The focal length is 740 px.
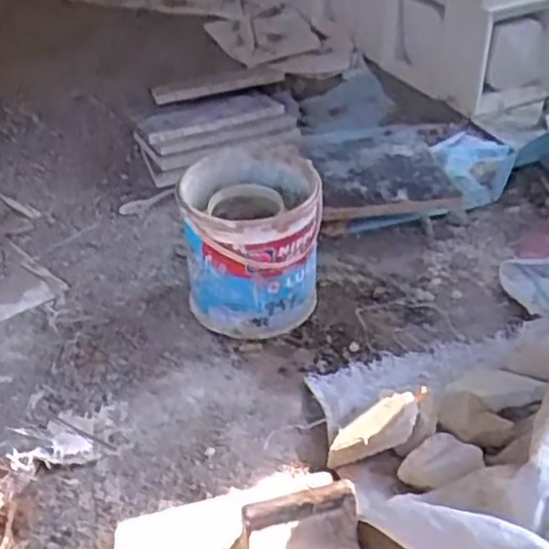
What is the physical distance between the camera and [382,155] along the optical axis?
1.28 m

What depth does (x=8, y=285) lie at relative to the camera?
42.92 inches

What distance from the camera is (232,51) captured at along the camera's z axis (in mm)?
1663

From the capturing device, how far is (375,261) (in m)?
1.14

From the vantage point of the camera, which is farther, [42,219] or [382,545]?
[42,219]

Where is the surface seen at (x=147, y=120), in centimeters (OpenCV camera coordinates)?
(-22.1, -26.6, 130.9)

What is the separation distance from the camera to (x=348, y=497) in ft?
2.19

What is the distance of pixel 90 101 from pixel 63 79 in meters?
0.11

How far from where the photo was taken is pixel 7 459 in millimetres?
771

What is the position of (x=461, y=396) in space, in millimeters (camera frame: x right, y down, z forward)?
(212, 139, 840)

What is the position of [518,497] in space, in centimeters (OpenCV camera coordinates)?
(22.1, 20.3, 66.5)

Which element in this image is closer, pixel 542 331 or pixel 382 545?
pixel 382 545

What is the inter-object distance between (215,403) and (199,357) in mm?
82

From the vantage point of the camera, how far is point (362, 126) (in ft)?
4.66

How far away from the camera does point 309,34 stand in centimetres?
163.9

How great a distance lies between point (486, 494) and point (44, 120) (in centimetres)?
116.1

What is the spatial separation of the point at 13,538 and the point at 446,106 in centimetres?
112.4

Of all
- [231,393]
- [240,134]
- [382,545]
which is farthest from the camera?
[240,134]

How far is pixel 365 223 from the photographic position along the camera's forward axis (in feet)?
3.82

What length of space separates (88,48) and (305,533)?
131.2 cm

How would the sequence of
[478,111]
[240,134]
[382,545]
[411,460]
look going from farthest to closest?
[478,111] → [240,134] → [411,460] → [382,545]

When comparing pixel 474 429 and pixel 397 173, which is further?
pixel 397 173

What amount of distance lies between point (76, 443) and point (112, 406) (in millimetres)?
69
